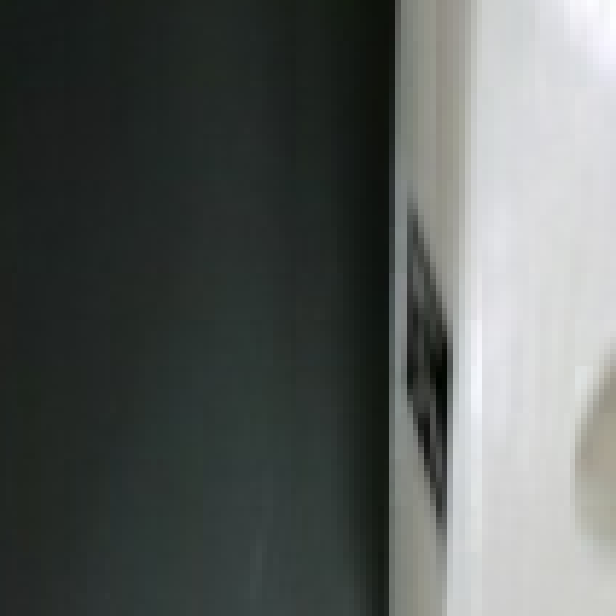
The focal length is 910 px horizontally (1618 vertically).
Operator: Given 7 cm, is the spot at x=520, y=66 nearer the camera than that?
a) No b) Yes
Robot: a)
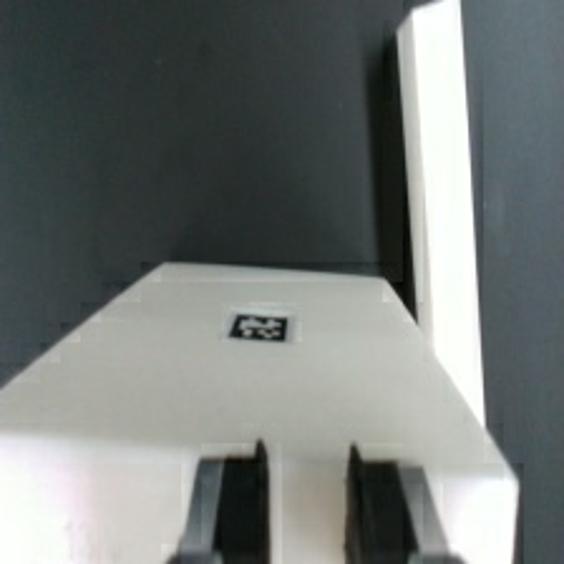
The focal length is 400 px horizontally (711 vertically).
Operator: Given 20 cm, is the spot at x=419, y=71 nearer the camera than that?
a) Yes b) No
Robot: a)
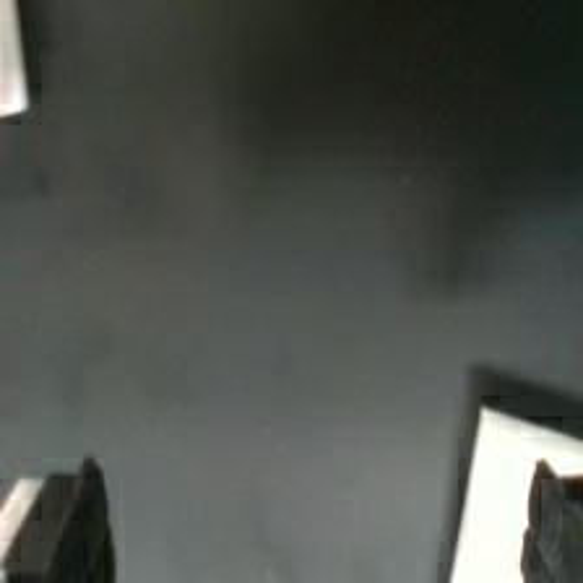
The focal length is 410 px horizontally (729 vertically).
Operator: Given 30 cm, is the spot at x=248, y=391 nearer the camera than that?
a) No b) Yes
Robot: b)
